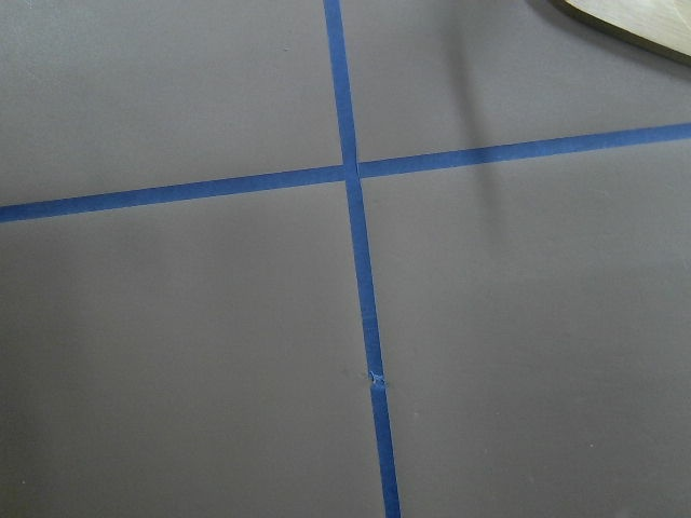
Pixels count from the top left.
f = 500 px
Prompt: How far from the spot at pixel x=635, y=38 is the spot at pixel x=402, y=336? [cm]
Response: 23.0

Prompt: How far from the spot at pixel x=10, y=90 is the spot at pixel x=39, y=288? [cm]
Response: 12.4

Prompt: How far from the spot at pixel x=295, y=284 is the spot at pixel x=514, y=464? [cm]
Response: 18.2

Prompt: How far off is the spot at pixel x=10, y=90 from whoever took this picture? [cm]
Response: 30.7

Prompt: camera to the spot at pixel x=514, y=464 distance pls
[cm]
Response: 32.3

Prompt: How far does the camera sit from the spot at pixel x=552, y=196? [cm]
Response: 31.4

